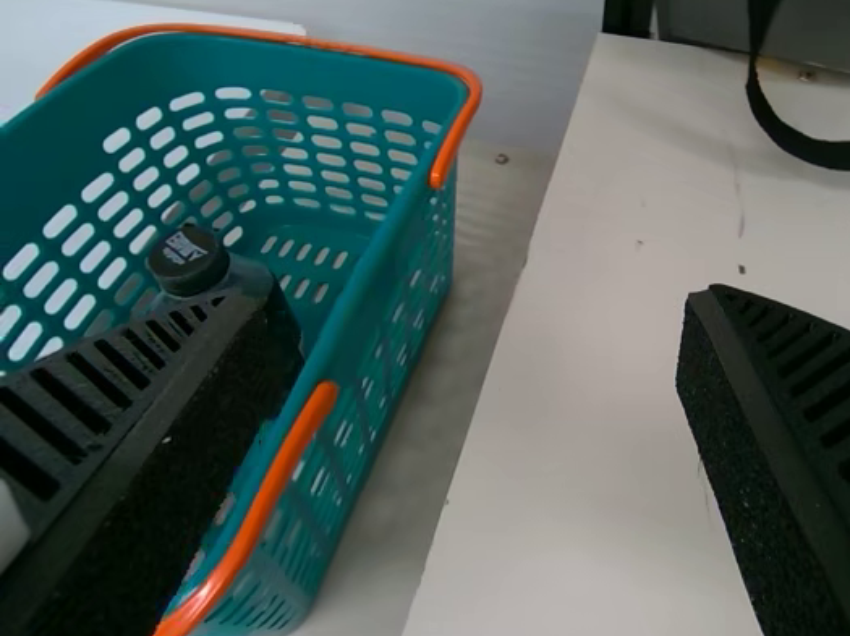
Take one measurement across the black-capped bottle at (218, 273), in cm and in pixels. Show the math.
Physical size ≈ 7.5 cm
Edges: (146, 263), (277, 282)
Size in pixels = √((277 − 146)² + (282 − 263)²) = 132 px
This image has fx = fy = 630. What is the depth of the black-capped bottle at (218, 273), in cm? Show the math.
Distance from the camera = focal length × physical size ÷ size in pixels = 630 × 7.5 ÷ 132 = 35.8 cm
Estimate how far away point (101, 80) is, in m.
0.414
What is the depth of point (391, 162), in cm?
50.4
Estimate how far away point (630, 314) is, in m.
0.359
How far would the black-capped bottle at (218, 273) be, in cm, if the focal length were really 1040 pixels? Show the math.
Distance from the camera = focal length × physical size ÷ size in pixels = 1040 × 7.5 ÷ 132 = 59.1 cm
